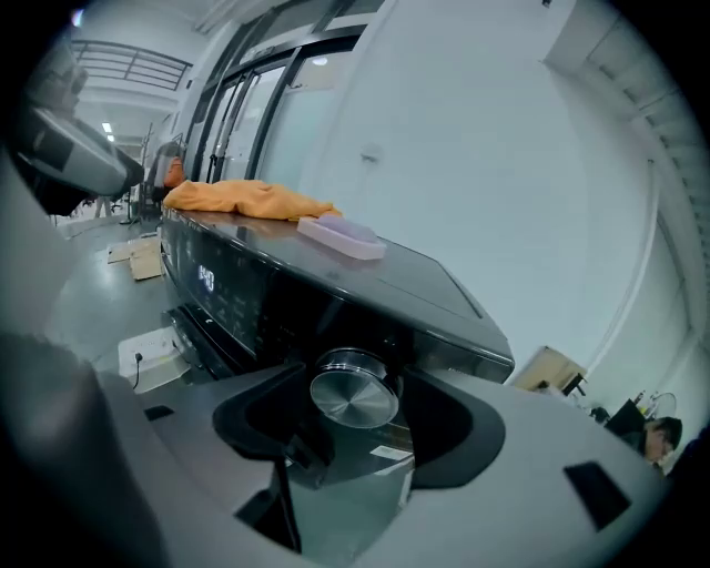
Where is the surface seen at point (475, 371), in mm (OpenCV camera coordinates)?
(81, 58, 89)

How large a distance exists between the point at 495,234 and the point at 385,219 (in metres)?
0.55

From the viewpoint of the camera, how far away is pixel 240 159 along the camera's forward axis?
1415 millimetres

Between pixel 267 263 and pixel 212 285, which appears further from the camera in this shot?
pixel 212 285

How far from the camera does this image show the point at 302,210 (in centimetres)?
30.2

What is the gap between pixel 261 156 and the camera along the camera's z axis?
133.6 centimetres

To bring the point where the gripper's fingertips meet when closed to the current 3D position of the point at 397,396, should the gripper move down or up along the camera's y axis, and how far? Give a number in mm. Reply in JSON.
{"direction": "down", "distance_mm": 19}

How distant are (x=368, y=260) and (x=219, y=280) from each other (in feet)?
0.54

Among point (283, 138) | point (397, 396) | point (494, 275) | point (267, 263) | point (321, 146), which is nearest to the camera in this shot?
point (397, 396)

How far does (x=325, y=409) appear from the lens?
101 millimetres

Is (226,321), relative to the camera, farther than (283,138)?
No

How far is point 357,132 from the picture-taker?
2.390 ft

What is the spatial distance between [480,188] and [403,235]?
17.54 inches

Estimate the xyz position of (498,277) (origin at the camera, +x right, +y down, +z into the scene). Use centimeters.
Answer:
(71.8, -2.4, 67.4)

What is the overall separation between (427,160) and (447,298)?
2.765 feet

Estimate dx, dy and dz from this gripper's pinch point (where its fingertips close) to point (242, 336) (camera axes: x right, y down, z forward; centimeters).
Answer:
(-9.9, -0.1, 3.4)

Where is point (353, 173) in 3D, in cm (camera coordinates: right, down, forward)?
(0.3, -58.3, 80.5)

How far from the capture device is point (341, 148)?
783 mm

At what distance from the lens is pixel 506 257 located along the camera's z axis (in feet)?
2.09

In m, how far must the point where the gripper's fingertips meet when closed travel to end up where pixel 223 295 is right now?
0.13

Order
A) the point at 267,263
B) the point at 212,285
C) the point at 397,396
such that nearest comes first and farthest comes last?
the point at 397,396 → the point at 267,263 → the point at 212,285

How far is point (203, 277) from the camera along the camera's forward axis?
0.15 m

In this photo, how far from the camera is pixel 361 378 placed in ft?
0.30

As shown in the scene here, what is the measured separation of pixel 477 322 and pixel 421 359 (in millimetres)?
75

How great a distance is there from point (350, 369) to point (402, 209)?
2.728ft

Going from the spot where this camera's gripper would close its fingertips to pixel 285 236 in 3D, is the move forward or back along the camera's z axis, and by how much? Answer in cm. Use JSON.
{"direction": "forward", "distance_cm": 5.8}

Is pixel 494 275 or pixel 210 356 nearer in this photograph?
pixel 210 356
